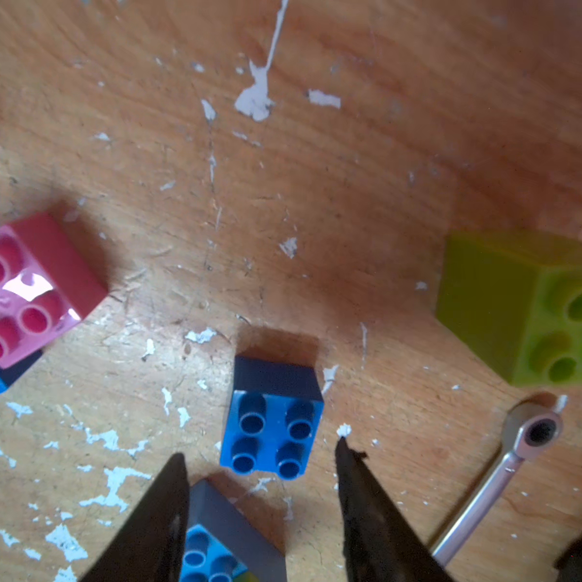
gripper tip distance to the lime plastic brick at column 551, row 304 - 3.3 inches
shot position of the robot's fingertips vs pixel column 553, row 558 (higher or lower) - higher
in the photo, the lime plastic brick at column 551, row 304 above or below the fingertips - above
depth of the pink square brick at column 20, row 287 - 3.7 inches
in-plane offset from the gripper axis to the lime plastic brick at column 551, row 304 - 2.7 inches to the right, 1.9 inches up
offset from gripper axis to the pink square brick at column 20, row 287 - 2.8 inches to the left, 1.8 inches up
